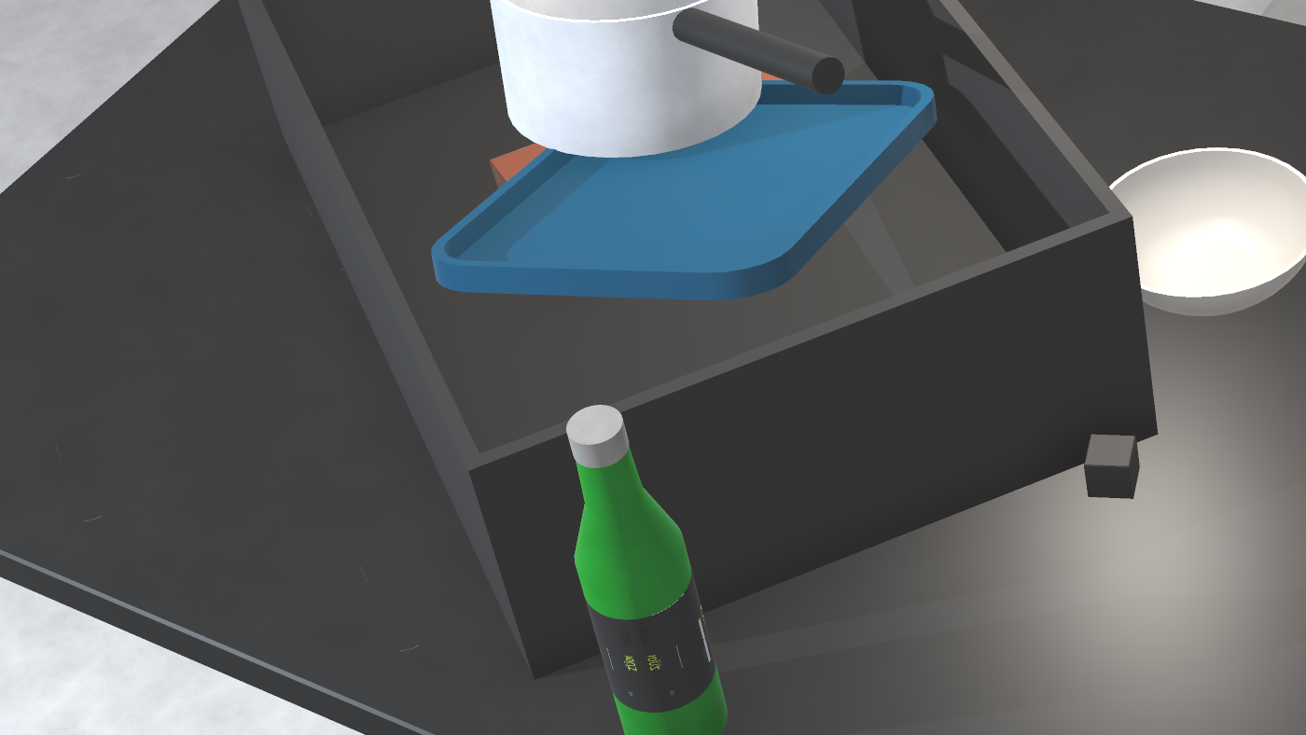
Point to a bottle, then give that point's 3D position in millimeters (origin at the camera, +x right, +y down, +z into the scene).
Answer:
(641,590), at (-6, 119, 1705)

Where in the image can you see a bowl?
(1215, 228)

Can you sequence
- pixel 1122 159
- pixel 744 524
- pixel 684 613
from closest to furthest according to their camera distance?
pixel 684 613 → pixel 744 524 → pixel 1122 159

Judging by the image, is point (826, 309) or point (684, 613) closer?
point (684, 613)

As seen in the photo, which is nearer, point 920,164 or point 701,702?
point 701,702

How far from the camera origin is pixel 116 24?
377.3 cm

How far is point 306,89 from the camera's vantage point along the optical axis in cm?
227.9

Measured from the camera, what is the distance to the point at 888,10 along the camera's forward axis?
2.12 metres

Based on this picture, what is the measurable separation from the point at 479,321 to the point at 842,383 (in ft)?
1.24

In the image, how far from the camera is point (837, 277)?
6.795 feet

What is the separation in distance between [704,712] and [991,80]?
0.44m

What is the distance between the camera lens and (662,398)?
176.5 centimetres

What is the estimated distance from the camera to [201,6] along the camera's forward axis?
3.77m

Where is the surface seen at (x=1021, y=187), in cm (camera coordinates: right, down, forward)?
(22.6, -11.1, 196.5)

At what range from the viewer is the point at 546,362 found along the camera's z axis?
206.3 centimetres

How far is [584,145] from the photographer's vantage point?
2.00 metres

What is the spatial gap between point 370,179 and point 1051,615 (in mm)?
659

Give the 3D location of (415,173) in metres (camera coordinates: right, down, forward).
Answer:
(-0.166, -0.136, 2.240)

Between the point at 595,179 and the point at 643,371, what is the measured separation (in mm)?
131
